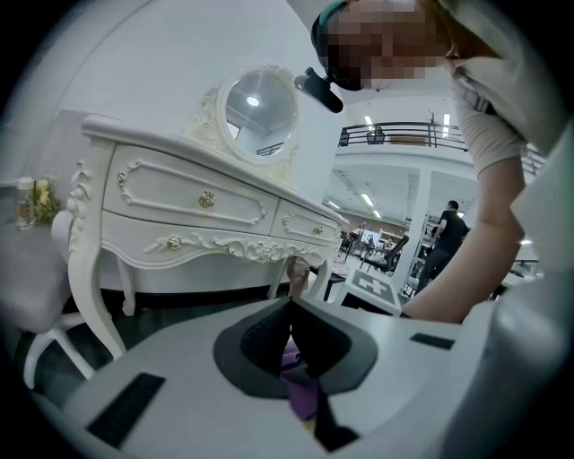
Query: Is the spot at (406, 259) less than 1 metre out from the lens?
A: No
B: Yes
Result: A: No
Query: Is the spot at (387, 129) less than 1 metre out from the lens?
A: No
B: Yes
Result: A: No
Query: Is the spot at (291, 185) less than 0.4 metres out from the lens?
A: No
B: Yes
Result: A: No
